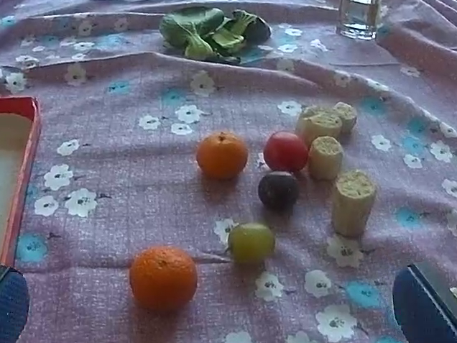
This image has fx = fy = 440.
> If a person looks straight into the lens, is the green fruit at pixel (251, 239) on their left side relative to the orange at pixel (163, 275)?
yes
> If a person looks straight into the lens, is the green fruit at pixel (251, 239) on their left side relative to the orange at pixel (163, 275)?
yes
